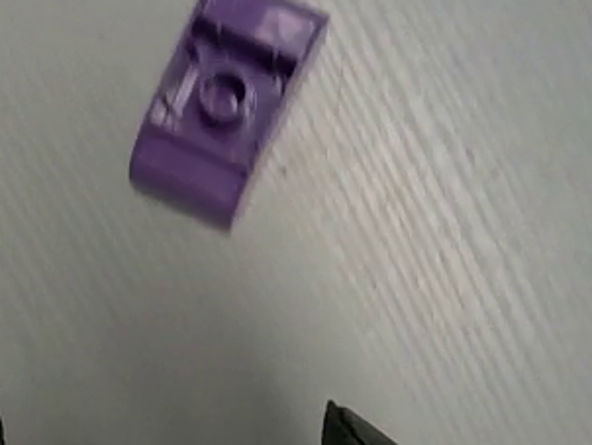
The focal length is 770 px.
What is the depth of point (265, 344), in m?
0.223
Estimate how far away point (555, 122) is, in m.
0.208
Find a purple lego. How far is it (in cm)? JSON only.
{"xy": [246, 48], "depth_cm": 19.5}
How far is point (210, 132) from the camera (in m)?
0.199
